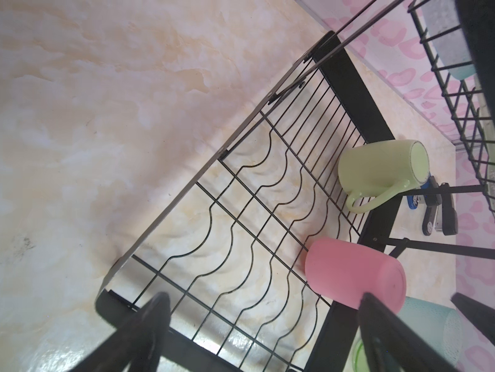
Question: which object is closer to the fingertips, the solid pink cup or the mug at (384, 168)? just the name please. Format: JSON
Answer: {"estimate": "solid pink cup"}

Question: Right or left — which way should the gripper go to back away from the dish rack at (225, 243)? Format: JSON
Answer: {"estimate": "right"}

Question: Which direction on screen, down or up, brings the dish rack at (225, 243) to the mug? Format: JSON
Answer: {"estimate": "up"}

